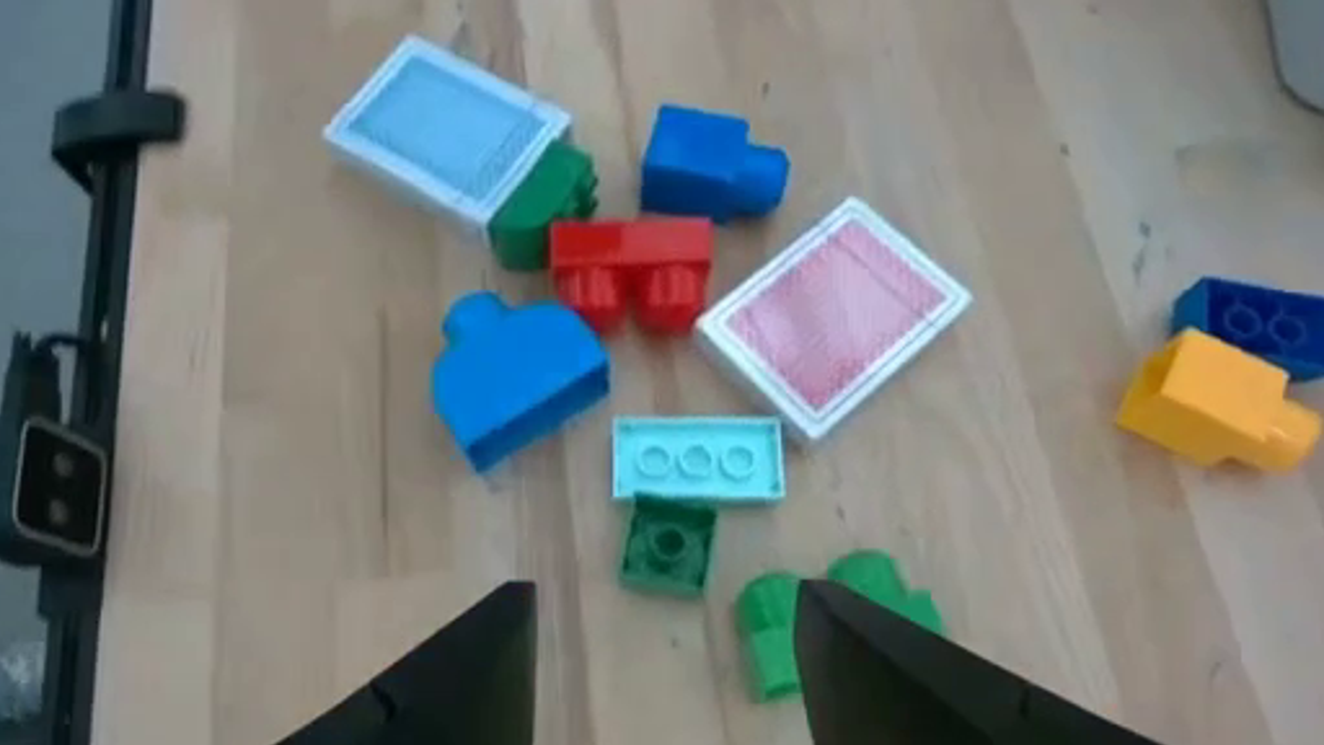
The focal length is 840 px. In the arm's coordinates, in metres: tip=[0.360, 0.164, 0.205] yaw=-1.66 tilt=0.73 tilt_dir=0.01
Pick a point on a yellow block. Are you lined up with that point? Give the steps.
Yellow block: pixel (1208, 404)
Spot straight below the gripper: (664, 724)
Offset right in the picture ≈ 0.196 m
Offset up in the picture ≈ 0.105 m
Picture right, in the arm's axes = (cos(yaw), sin(yaw)) = (cos(-1.66), sin(-1.66)) = (-0.089, -0.996)
Picture up, in the arm's axes = (-sin(yaw), cos(yaw)) = (0.996, -0.089)
Move = offset right · picture right + offset up · picture up = 0.196 · (-0.089, -0.996) + 0.105 · (0.996, -0.089) = (0.087, -0.205) m
New position = tip + move = (0.360, 0.164) + (0.087, -0.205) = (0.447, -0.041) m
Length of the move = √(0.087² + (-0.205)²) = 0.223 m
Lined up (within 0.02 m)? 0.223 ≥ 0.02, so no
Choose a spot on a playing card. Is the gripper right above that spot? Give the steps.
Playing card: pixel (841, 309)
Spot straight below the gripper: (664, 724)
Offset right in the picture ≈ 0.075 m
Offset up in the picture ≈ 0.154 m
Picture right, in the arm's axes = (cos(yaw), sin(yaw)) = (cos(-1.66), sin(-1.66)) = (-0.089, -0.996)
Picture up, in the arm's axes = (-sin(yaw), cos(yaw)) = (0.996, -0.089)
Move = offset right · picture right + offset up · picture up = 0.075 · (-0.089, -0.996) + 0.154 · (0.996, -0.089) = (0.147, -0.088) m
New position = tip + move = (0.360, 0.164) + (0.147, -0.088) = (0.507, 0.076) m
Length of the move = √(0.147² + (-0.088)²) = 0.171 m
Lined up (within 0.02 m)? 0.171 ≥ 0.02, so no
